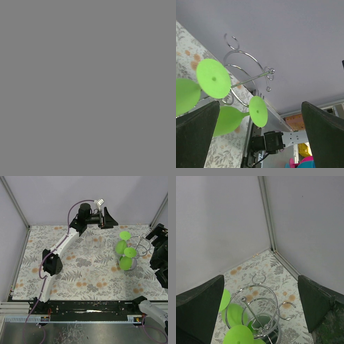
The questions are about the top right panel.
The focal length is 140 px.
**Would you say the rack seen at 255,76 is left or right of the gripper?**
Left, that's it.

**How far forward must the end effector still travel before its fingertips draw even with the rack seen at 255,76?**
5.8 inches or so.

